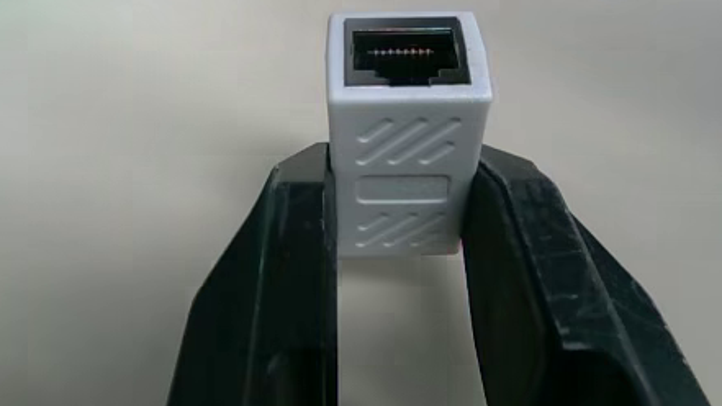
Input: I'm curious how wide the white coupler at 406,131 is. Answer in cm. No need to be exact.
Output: 2 centimeters
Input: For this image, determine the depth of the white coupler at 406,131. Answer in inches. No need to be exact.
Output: 3 inches
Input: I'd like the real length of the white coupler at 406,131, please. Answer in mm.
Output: 36 millimeters
